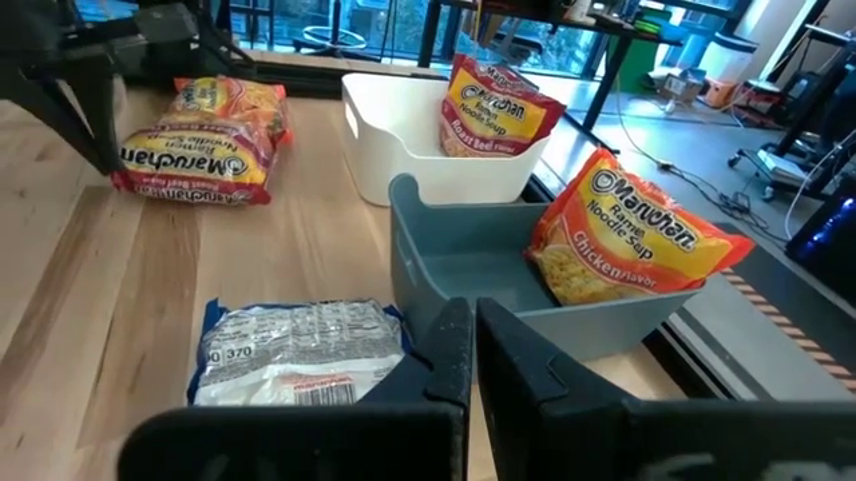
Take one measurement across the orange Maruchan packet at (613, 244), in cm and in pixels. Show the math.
Physical span ~ 12.3 cm
Edges: (552, 206), (684, 289)
Span in the image = sqrt((684 - 552)**2 + (289 - 206)**2) = 156 px
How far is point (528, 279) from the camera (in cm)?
36.9
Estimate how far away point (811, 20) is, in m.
4.01
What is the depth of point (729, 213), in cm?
261.2
